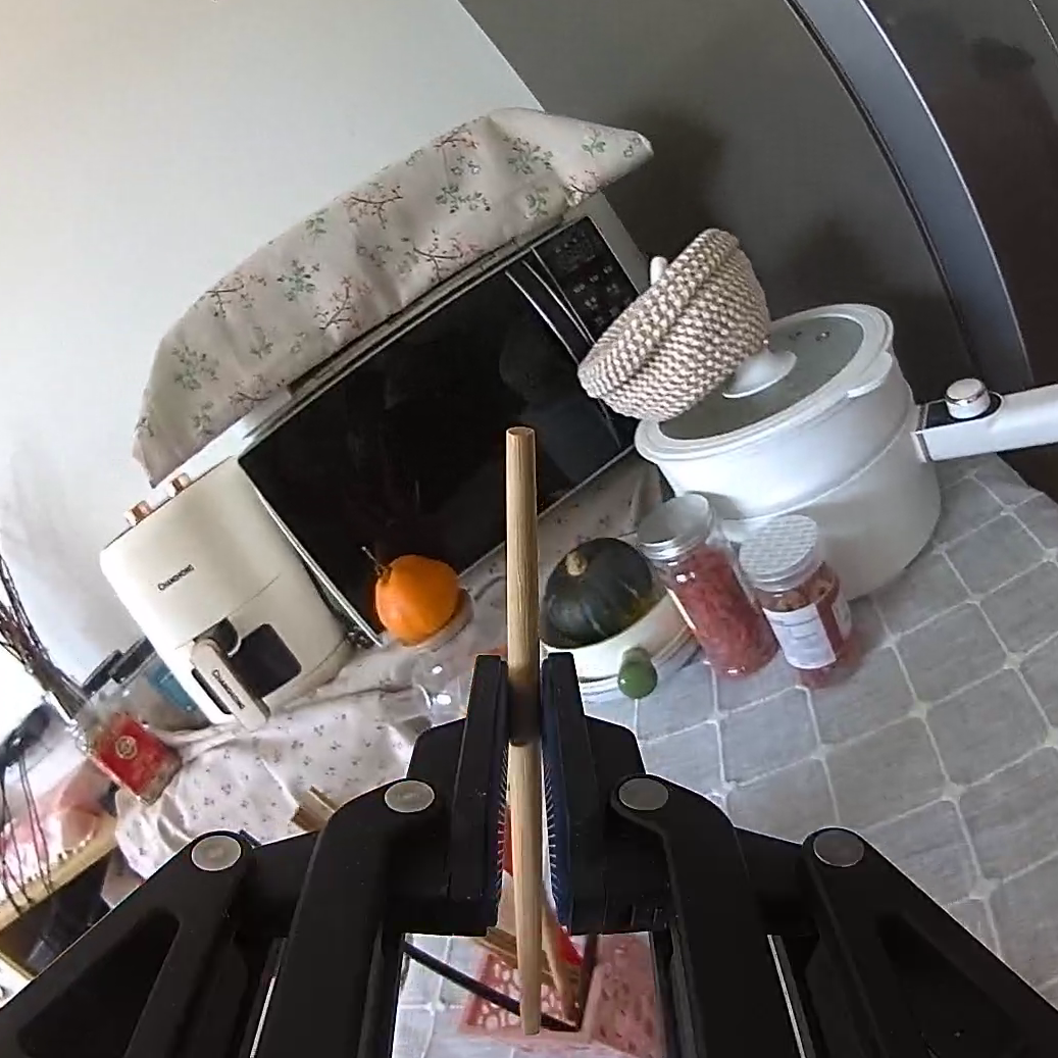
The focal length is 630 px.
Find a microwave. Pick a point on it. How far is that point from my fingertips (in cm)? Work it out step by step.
Where the fingertips would meet: pixel (533, 685), depth ≈ 12.9 cm
Microwave: pixel (384, 455), depth ≈ 61.3 cm
Ahead = object depth − fingertip depth = 61.3 − 12.9 = 48.4 cm
Right of the fingertips ≈ -14.4 cm
Down from the fingertips ≈ -9.3 cm
Straight-line distance = √(ahead² + right² + down²) = √(48.4² + (-14.4)² + (-9.3)²) = 51.3 cm
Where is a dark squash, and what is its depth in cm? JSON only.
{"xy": [600, 589], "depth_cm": 52.6}
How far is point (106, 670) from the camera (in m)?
0.759
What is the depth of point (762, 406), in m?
0.427
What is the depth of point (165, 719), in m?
0.723
